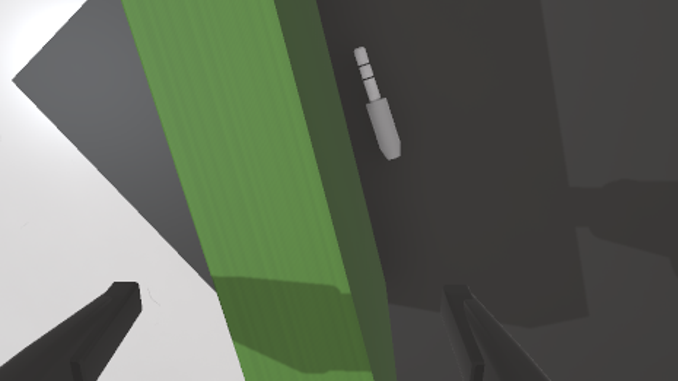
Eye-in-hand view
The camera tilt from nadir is 12 degrees.
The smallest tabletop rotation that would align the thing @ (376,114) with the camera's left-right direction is 71 degrees.
